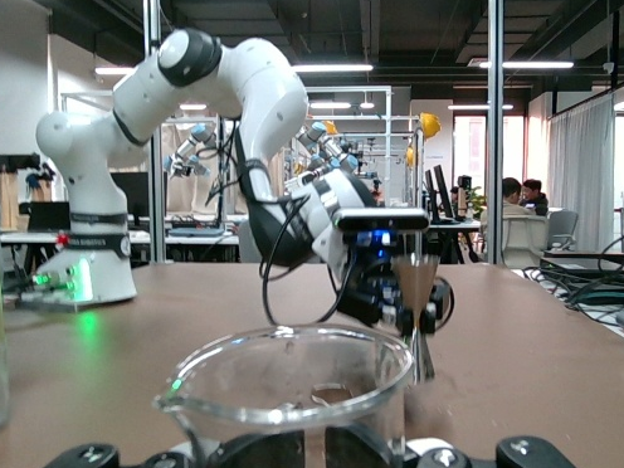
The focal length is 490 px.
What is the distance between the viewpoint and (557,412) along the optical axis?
49.5 cm

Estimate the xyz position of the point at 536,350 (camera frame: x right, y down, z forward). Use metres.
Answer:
(0.335, 0.174, 0.701)

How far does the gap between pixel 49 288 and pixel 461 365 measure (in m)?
0.820

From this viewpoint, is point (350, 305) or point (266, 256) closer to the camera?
point (350, 305)

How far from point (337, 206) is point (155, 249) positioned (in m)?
1.289

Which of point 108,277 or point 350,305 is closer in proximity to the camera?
point 350,305

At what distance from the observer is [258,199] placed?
63.9cm

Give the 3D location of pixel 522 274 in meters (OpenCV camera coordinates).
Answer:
(0.629, 0.122, 1.407)

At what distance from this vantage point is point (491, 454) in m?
0.416

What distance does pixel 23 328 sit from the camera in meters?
0.878

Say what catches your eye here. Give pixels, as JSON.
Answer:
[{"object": "clear glass beaker", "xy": [291, 414]}]

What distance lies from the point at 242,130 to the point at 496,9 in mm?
1172

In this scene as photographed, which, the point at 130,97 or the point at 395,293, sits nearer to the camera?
the point at 395,293

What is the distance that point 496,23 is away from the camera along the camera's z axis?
1.509 metres

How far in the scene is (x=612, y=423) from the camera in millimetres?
465

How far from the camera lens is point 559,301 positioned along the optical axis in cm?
103.5

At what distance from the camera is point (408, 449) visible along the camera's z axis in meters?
0.116

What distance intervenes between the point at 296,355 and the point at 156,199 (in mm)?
1668
